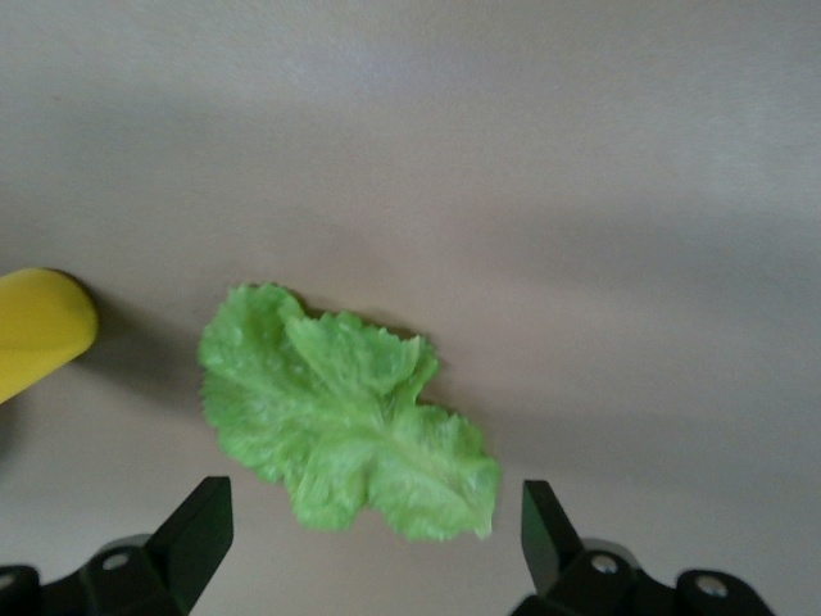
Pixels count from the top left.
With respect to the gripper tips, the lateral displacement of the yellow sauce bottle is 6 inches left.
The gap from the gripper tips to the lettuce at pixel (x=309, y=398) is around 3 inches.
In gripper coordinates, the vertical delta from the gripper's pointing axis to the yellow sauce bottle is 2 inches up.
